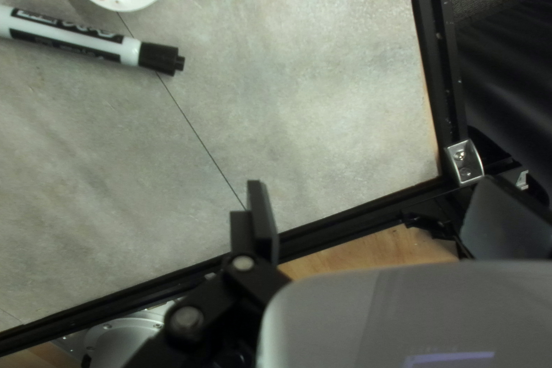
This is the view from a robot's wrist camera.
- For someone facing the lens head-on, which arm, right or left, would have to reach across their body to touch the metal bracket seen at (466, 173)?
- Right.
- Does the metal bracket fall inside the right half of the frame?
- Yes.
